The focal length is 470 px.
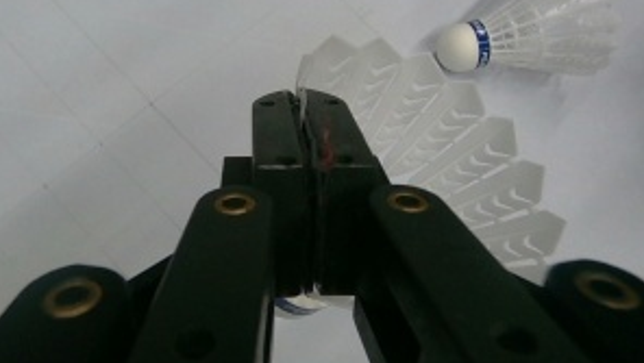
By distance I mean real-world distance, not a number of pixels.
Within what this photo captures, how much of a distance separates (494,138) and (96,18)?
186mm

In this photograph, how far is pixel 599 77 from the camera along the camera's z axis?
299 mm

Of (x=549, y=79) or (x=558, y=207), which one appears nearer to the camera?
(x=558, y=207)

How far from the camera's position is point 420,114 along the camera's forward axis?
0.563 ft

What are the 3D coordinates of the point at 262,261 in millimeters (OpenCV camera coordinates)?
(-9, 11, 66)

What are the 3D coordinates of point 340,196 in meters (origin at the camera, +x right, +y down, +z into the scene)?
(0.003, 0.003, 0.089)

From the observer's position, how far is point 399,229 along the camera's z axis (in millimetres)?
75

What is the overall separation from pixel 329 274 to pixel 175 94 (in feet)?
0.516

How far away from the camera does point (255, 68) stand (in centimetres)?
23.3

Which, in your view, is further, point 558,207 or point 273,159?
point 558,207

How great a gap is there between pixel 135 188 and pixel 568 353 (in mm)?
184

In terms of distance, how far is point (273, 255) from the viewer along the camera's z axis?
0.242 ft

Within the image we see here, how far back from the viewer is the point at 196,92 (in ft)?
0.725

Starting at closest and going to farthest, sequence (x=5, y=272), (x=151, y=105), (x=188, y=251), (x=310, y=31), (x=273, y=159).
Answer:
(x=188, y=251) < (x=273, y=159) < (x=5, y=272) < (x=151, y=105) < (x=310, y=31)

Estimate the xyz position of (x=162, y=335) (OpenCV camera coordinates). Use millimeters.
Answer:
(-18, 18, 53)

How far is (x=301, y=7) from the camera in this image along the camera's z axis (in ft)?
0.821

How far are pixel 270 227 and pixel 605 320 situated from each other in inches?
1.78

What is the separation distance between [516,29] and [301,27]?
11.0cm

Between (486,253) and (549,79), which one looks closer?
(486,253)

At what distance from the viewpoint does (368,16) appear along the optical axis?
0.858 ft

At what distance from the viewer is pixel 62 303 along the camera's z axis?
0.188 feet

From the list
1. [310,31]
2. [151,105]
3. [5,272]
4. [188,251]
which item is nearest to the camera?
[188,251]
